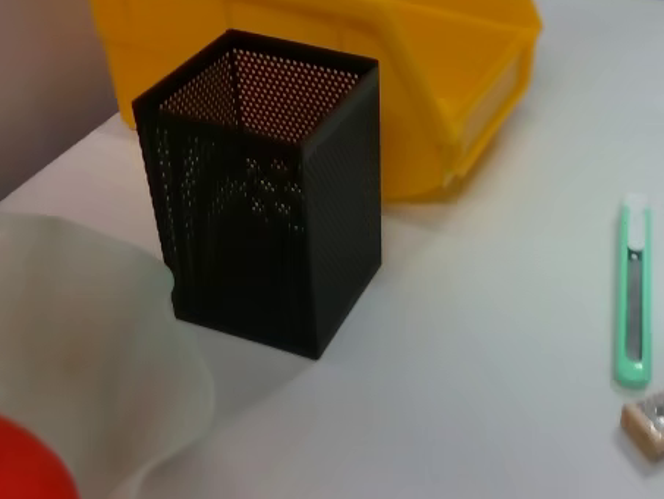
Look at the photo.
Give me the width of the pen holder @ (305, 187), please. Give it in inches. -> Somewhere near 3.7in.
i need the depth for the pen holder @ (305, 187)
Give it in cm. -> Looks like 32.5cm.
